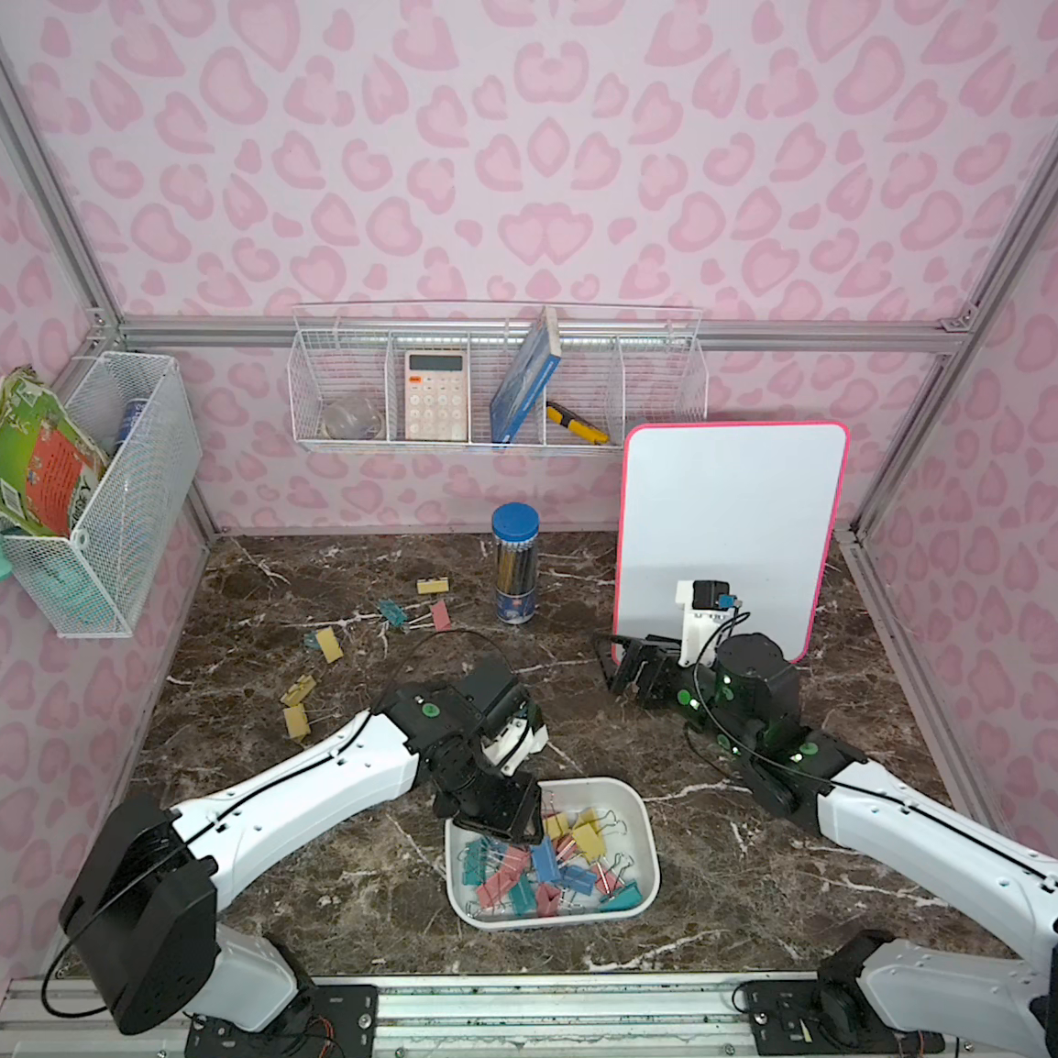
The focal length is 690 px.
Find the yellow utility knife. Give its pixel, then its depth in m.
(586, 429), 0.985 m
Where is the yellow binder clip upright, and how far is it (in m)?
(327, 639), 1.045 m
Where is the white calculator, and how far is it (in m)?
(436, 378), 0.960 m
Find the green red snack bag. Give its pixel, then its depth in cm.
(38, 452), 74.5 cm
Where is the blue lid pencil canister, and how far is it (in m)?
(516, 525), 0.966 m
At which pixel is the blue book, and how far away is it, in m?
(538, 361), 0.878 m
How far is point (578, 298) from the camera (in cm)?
95.8
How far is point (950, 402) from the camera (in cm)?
103.8
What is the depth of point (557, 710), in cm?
100.2
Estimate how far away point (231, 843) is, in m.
0.446
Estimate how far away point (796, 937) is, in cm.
80.3
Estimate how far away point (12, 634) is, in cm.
79.7
